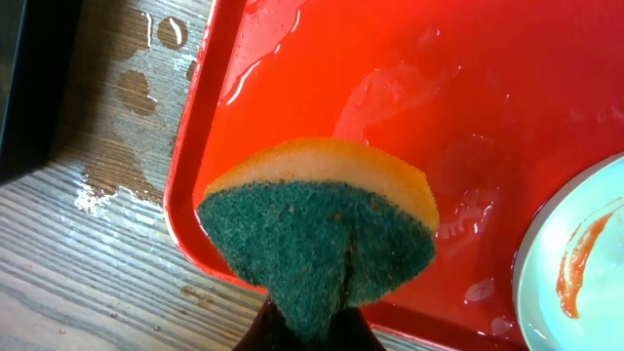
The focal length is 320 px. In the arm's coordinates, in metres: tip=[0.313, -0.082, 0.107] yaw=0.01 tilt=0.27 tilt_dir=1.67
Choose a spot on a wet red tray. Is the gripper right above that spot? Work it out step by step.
Wet red tray: pixel (473, 84)
Spot straight below the gripper: (310, 288)
Offset right in the picture ~ 0.095 m
Offset up in the picture ~ 0.071 m
Picture right, in the arm's axes = (cos(yaw), sin(yaw)) = (cos(0.01), sin(0.01)) = (1.000, 0.010)
Picture up, in the arm's axes = (-sin(yaw), cos(yaw)) = (-0.010, 1.000)
Move = offset right * picture right + offset up * picture up = 0.095 * (1.000, 0.010) + 0.071 * (-0.010, 1.000) = (0.094, 0.072) m
Target = tip + move = (0.313, -0.082) + (0.094, 0.072) = (0.407, -0.010) m
Distance to move = sqrt(0.094**2 + 0.072**2) = 0.118 m
Lined up (within 0.02 m)? 0.118 >= 0.02, so no
